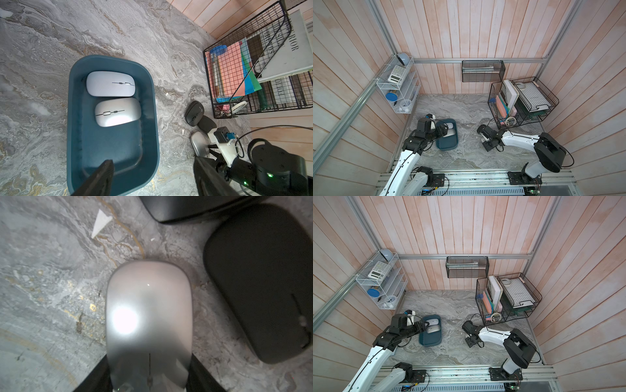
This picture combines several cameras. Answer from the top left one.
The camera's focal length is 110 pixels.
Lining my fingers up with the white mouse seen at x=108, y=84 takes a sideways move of 4 in left.
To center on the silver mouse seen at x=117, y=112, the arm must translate left.
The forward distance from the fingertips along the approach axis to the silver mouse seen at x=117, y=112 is 6 in.
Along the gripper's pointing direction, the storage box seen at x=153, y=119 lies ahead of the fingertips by 6 in.
